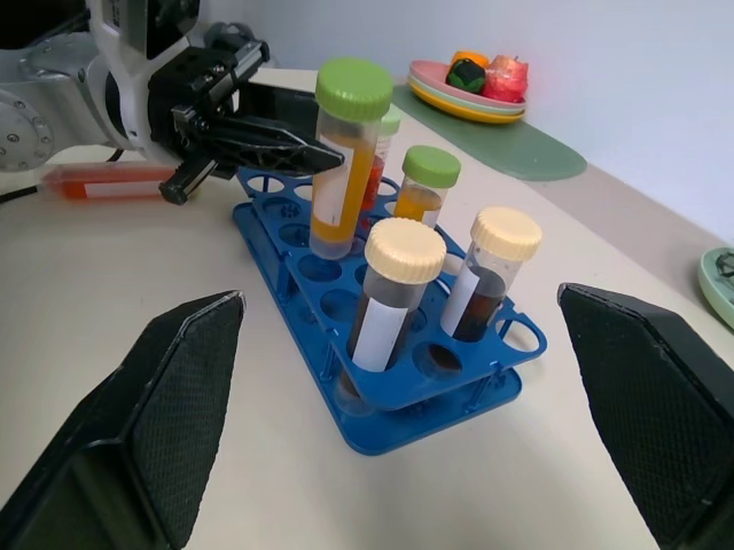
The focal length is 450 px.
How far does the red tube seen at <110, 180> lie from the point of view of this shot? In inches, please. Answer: About 13.8 inches.
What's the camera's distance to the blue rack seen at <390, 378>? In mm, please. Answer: About 228 millimetres.
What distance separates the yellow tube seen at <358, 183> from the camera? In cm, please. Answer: About 24.6 centimetres.
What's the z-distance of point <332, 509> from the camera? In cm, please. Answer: About 21.3 centimetres.
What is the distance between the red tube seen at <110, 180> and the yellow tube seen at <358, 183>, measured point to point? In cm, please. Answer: About 22.5 centimetres.
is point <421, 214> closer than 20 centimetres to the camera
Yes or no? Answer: No.
